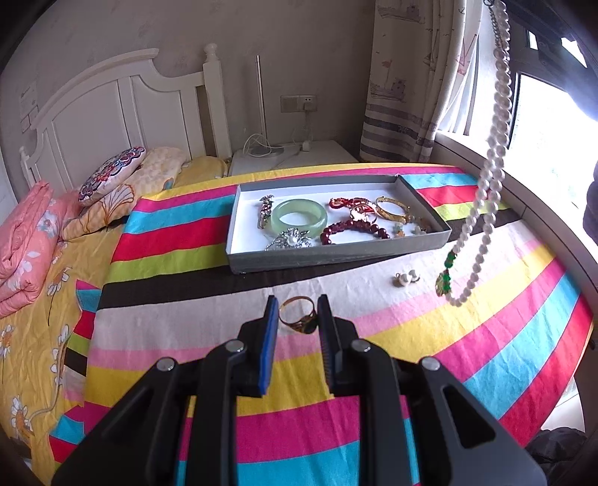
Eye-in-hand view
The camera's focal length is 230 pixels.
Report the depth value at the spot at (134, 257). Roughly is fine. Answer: approximately 29 centimetres
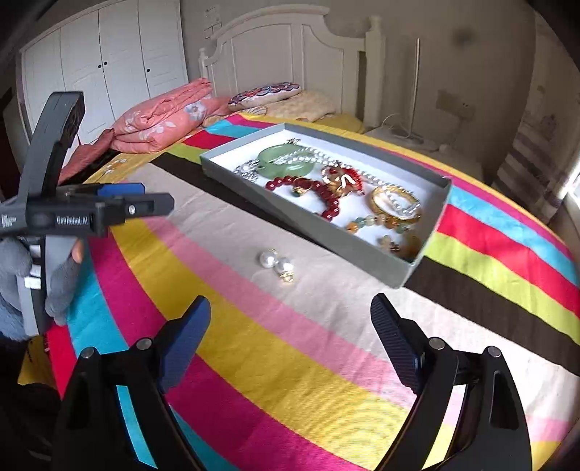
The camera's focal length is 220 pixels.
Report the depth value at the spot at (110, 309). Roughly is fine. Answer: approximately 15 centimetres
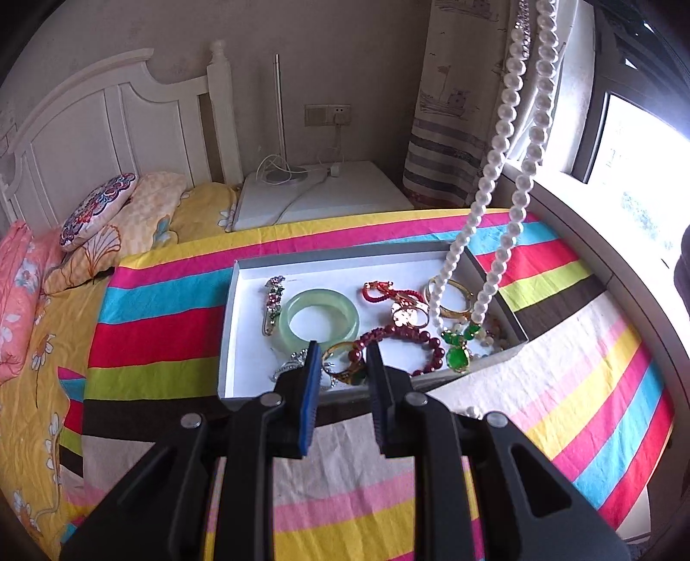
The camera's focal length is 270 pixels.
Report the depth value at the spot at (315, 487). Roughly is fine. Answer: approximately 16 centimetres
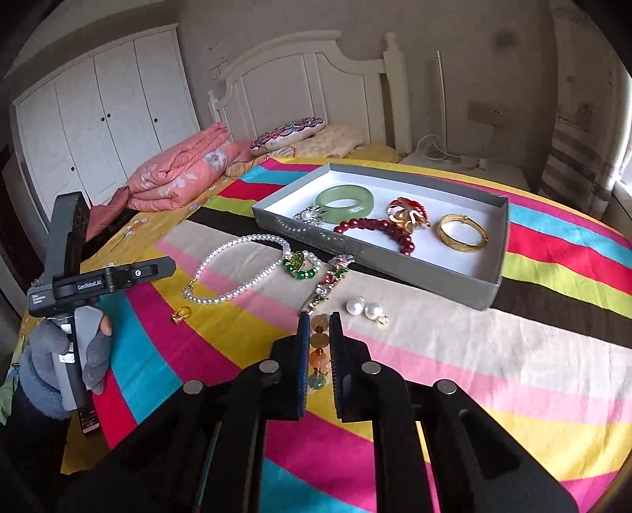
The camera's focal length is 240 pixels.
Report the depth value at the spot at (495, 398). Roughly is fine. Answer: approximately 11 centimetres
